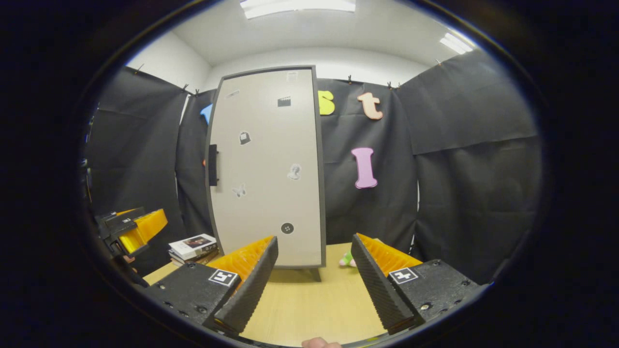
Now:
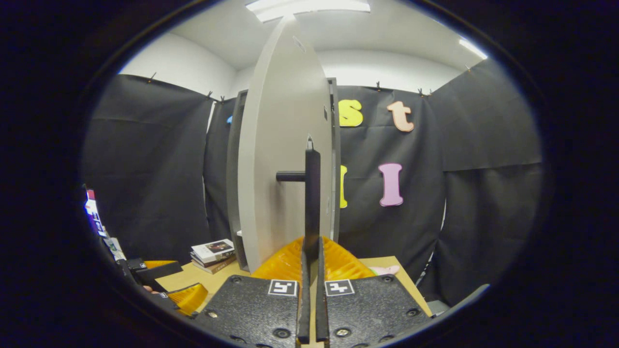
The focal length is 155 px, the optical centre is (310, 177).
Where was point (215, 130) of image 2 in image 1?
[188, 122]
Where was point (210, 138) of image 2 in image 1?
[182, 131]
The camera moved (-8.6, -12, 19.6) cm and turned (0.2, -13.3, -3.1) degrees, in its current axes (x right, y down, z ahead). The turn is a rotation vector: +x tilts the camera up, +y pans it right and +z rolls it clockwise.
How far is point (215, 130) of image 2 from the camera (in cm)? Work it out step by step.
Match in image 1: (188, 122)
Lens distortion: too large to triangulate
Depth ~ 47.0 cm
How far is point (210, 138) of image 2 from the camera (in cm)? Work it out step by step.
Match in image 1: (182, 131)
Lens distortion: too large to triangulate
Depth ~ 47.1 cm
